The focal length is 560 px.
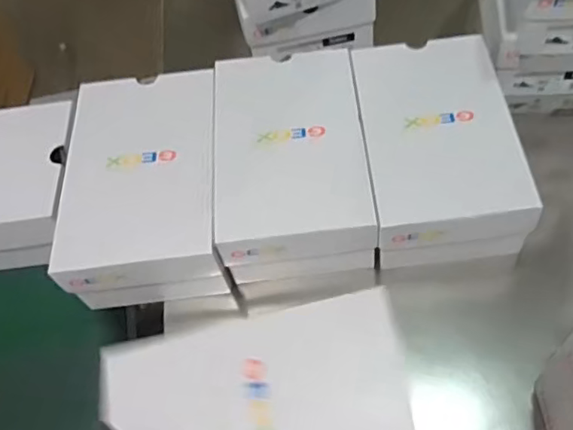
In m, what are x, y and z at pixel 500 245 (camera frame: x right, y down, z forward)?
(0.252, 0.036, 0.638)

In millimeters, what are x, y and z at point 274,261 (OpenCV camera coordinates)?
(-13, 57, 678)

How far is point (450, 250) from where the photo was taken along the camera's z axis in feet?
2.101

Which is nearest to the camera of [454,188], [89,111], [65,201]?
[454,188]

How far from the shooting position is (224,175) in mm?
680

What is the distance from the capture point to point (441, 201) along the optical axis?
0.624 m

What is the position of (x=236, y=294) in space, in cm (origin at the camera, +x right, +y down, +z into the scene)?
(-6.2, 10.2, 71.8)

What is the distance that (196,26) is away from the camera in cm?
101.6

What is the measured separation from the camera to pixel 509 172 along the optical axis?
61.8cm

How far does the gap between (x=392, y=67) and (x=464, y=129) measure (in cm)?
13.7

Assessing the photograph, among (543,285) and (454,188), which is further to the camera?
(543,285)

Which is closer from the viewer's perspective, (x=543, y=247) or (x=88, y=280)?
(x=88, y=280)

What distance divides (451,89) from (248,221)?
30.6 centimetres

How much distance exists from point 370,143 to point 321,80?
121mm

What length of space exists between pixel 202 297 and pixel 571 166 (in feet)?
2.047

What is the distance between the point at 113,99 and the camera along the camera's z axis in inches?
30.13

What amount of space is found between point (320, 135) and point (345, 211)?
113 mm

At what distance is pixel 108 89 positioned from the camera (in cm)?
77.6

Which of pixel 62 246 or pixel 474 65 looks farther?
pixel 474 65

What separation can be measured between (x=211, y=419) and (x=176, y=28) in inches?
26.81

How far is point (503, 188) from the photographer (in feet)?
1.995

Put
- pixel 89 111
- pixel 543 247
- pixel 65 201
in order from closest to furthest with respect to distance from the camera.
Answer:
pixel 65 201, pixel 89 111, pixel 543 247

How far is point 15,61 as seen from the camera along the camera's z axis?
197.8cm
